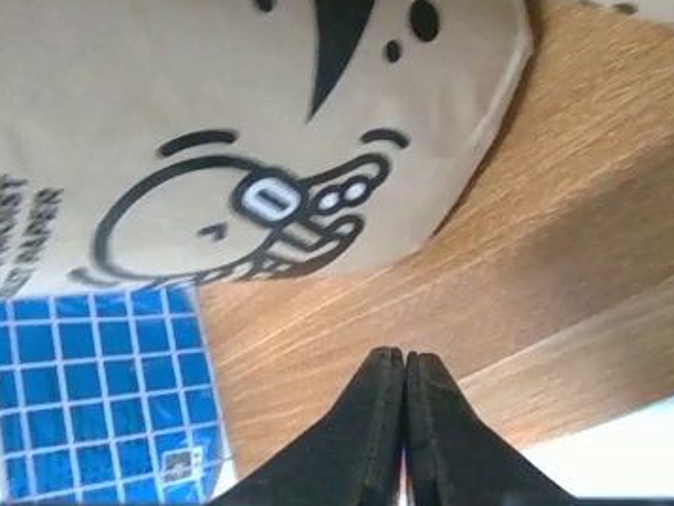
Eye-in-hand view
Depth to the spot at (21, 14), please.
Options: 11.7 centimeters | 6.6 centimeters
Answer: 11.7 centimeters
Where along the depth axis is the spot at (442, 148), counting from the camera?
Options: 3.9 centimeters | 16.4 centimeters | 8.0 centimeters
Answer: 16.4 centimeters
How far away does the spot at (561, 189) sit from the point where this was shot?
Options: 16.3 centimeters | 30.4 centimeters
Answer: 16.3 centimeters
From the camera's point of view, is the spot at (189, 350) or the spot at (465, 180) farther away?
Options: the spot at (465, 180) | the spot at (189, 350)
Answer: the spot at (189, 350)
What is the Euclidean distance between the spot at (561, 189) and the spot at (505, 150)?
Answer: 1.8 centimeters
